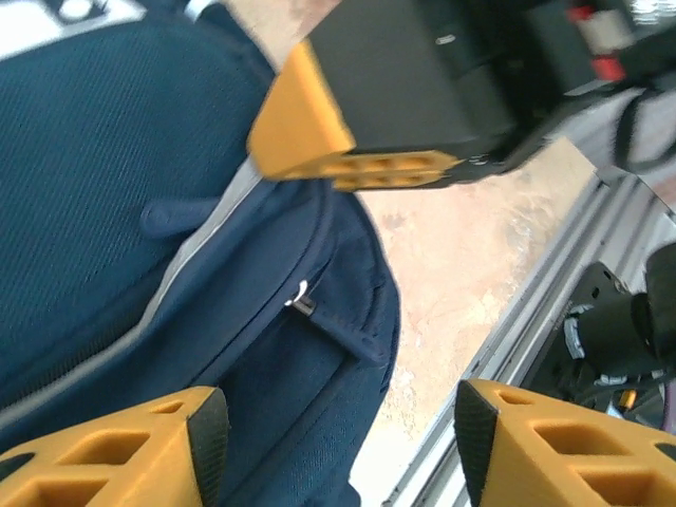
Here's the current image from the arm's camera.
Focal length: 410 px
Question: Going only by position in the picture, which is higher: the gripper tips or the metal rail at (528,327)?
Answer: the metal rail at (528,327)

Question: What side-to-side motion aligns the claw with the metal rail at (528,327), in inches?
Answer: right: 6.7 in

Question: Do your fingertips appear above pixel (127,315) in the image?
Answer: no

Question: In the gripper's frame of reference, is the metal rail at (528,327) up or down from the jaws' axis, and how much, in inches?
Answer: down: 5.9 in

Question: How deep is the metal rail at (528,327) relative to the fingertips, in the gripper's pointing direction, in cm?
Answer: 23.0 cm

